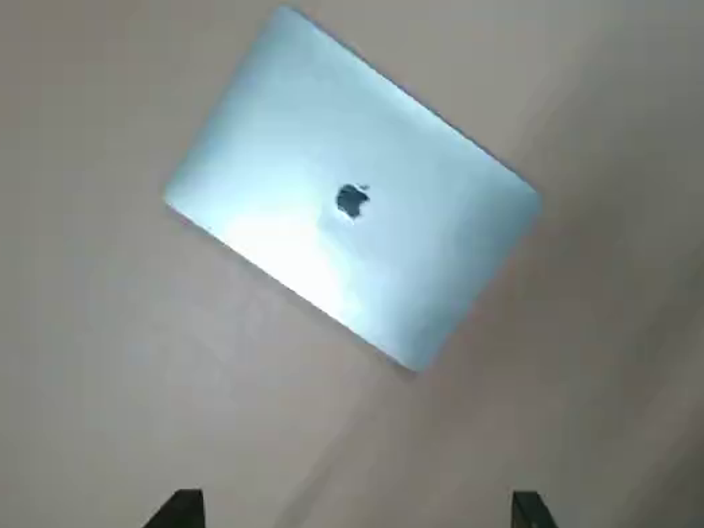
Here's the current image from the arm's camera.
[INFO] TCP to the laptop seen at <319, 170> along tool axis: 35 cm
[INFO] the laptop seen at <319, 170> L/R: Left
